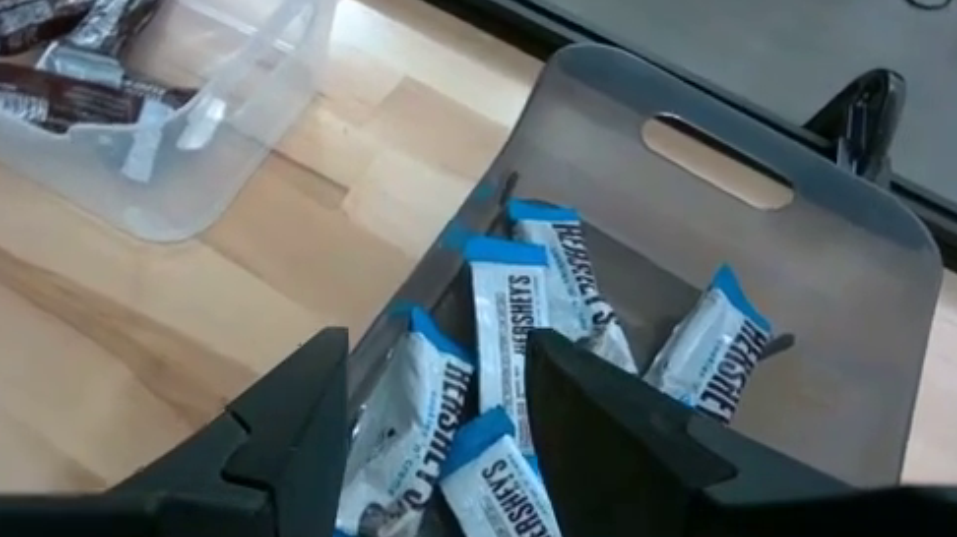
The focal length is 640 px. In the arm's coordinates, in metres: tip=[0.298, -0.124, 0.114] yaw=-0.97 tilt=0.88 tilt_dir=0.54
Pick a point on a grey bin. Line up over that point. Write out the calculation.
Grey bin: at (869, 299)
Going straight down, the gripper lands at: (400, 478)
Offset right in the image ≈ 0.164 m
Offset up in the image ≈ 0.059 m
Image right, in the arm's axes = (cos(yaw), sin(yaw)) = (cos(-0.97), sin(-0.97)) = (0.565, -0.825)
Image up, in the arm's axes = (-sin(yaw), cos(yaw)) = (0.825, 0.565)
Move = offset right · image right + offset up · image up = 0.164 · (0.565, -0.825) + 0.059 · (0.825, 0.565) = (0.141, -0.102) m
Goal = tip + move = (0.298, -0.124) + (0.141, -0.102) = (0.439, -0.226) m
Length of the move = √(0.141² + (-0.102)²) = 0.174 m
Lined up already (within 0.02 m)? 0.174 ≥ 0.02, so no
